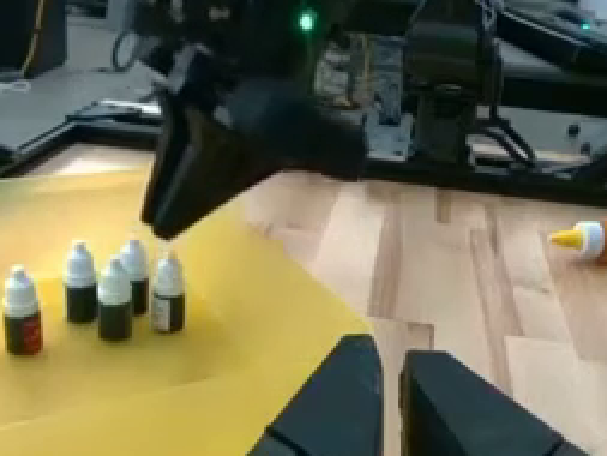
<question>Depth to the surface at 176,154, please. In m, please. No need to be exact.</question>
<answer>~0.41 metres.</answer>
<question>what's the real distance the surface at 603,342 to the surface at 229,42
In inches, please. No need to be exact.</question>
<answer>~15 inches.</answer>
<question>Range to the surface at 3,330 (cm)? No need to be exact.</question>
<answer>~53 centimetres.</answer>
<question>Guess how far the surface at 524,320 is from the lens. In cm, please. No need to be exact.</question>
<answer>~60 centimetres.</answer>
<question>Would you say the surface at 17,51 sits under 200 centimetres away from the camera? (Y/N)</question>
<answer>N.</answer>
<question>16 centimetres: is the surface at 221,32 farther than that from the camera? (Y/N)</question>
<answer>Y.</answer>
